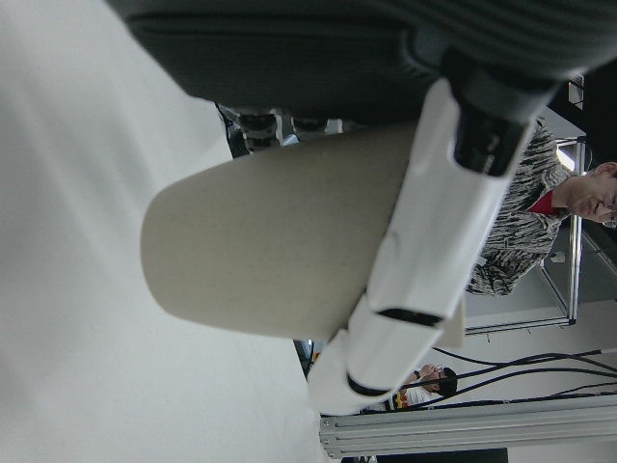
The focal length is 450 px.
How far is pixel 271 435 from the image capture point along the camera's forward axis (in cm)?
49.7

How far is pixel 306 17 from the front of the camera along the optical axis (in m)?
0.07

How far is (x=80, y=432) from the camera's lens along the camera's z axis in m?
0.23

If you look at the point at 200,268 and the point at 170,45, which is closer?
the point at 170,45

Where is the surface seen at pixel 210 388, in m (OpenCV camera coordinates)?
(-0.084, 0.134, 0.377)

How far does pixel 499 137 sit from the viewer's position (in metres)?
0.07

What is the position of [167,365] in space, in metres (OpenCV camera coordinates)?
(-0.102, 0.097, 0.319)

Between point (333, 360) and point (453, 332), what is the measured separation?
0.099ft

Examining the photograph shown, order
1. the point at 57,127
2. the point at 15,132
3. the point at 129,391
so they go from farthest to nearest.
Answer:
1. the point at 129,391
2. the point at 57,127
3. the point at 15,132

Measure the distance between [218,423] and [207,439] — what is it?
2.3 cm

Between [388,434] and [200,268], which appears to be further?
[388,434]

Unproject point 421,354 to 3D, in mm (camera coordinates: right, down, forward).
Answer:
(24, 27, 95)

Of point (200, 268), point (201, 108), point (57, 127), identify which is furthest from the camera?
point (201, 108)

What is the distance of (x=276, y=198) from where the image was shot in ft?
0.38

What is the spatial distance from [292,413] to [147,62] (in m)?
0.45

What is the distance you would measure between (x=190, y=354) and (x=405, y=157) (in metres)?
0.30

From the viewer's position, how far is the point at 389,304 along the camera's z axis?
8.9 centimetres

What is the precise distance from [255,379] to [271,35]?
1.481ft

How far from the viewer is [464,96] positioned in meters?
0.07

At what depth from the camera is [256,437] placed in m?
0.45

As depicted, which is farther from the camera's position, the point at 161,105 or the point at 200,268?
the point at 161,105

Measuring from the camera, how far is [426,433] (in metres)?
0.66
